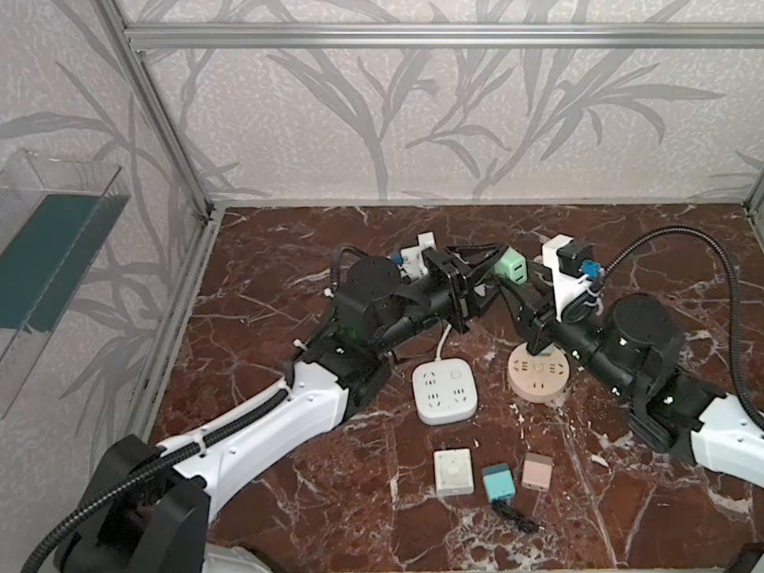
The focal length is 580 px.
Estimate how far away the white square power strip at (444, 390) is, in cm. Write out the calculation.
Edge pixels: (413, 396), (475, 384)
Actual span ≈ 10.0 cm
Span in pixels = √((475 − 413)² + (396 − 384)²) = 63 px
Depth = focal length × actual span / span in pixels = 580 × 10.0 / 63 = 92.1 cm
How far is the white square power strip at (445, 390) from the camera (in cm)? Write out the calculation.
Edge pixels: (439, 358), (451, 421)
Actual span ≈ 10.4 cm
Span in pixels = √((451 − 439)² + (421 − 358)²) = 64 px
Depth = focal length × actual span / span in pixels = 580 × 10.4 / 64 = 94.2 cm
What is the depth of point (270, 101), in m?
1.089
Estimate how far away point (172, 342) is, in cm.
105.1
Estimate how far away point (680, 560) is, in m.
0.804
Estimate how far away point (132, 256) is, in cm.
103.4
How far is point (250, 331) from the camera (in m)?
1.038
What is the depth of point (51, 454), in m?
0.821
